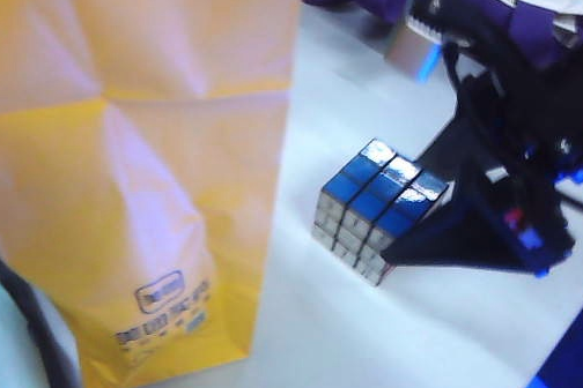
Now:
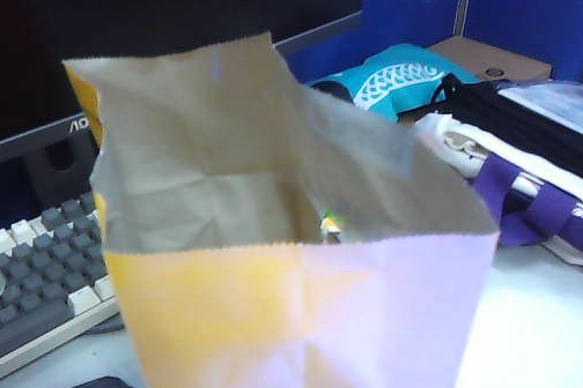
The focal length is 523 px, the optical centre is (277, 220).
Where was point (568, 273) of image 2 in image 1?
hidden
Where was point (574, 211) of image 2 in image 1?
out of view
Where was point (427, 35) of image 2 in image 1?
out of view
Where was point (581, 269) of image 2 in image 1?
[463, 52]
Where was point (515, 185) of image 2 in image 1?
out of view
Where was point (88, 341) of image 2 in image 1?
out of view
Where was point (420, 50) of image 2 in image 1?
out of view
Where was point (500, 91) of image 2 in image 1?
out of view
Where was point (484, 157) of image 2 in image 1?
out of view
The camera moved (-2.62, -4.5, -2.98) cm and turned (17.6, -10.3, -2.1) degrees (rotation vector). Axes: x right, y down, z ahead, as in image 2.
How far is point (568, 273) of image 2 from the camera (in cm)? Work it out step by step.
Match in image 1: hidden, so can't triangulate
Depth ≈ 49.1 cm
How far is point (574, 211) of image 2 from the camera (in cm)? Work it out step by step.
Match in image 1: out of view, so can't triangulate
Depth ≈ 47.1 cm
